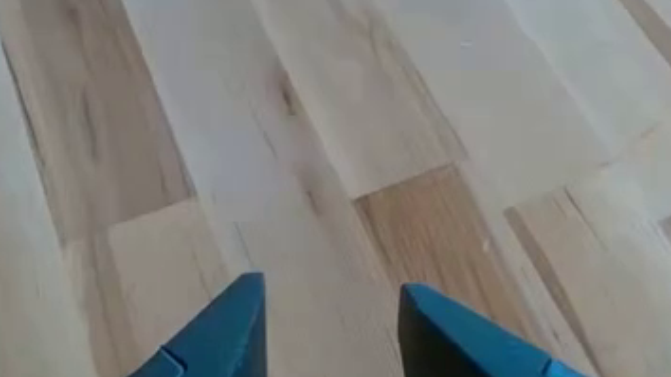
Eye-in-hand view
> Pixel (489, 251) is it farther from camera than pixel (550, 61)?
(A) No
(B) Yes
A
> What's the distance to pixel (652, 89) from the camera position?
(A) 23 cm
(B) 45 cm
A
> What's the distance to pixel (493, 33) from the camera position?
(A) 23 cm
(B) 100 cm
(C) 48 cm
(D) 207 cm
A
